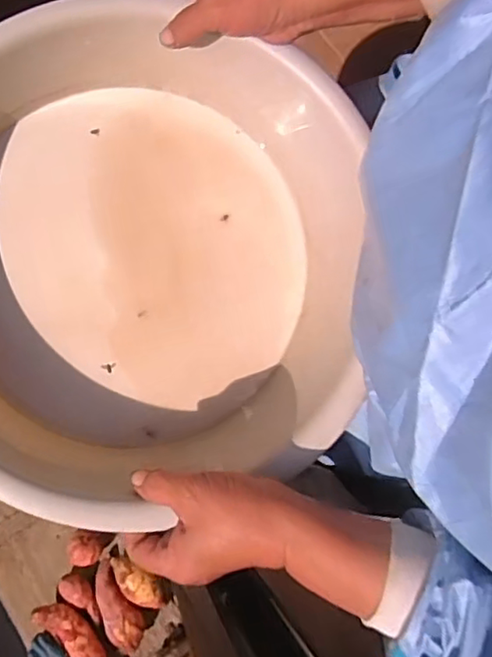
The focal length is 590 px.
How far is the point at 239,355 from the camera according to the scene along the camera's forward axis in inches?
19.17

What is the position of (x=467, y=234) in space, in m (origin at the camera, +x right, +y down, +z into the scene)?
(0.081, -0.039, 0.247)

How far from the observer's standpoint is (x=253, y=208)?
487 mm

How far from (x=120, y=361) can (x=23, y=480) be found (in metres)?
0.126

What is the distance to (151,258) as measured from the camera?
47.3 cm

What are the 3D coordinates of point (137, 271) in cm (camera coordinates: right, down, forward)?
(-9.2, -4.9, 47.0)

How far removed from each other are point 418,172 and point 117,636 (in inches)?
49.29

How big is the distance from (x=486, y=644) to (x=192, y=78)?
40.5 centimetres

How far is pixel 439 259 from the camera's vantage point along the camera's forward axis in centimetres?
25.6

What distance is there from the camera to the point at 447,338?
256 mm

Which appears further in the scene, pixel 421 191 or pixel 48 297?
pixel 48 297

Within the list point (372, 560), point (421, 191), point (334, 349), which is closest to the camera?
point (421, 191)

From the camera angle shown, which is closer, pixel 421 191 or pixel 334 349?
pixel 421 191

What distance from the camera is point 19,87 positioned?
415mm

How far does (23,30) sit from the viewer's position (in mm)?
370

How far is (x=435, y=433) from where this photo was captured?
266 millimetres

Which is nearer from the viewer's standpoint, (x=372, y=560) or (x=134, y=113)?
(x=372, y=560)

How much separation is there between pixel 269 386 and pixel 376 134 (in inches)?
9.64

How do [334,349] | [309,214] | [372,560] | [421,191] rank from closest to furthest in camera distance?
[421,191], [372,560], [334,349], [309,214]

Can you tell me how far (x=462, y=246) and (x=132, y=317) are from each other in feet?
0.925

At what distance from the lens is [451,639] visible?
12.60 inches

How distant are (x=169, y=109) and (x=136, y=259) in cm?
13.2

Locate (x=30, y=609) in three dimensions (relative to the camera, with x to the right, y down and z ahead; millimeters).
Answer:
(-476, 598, 1273)
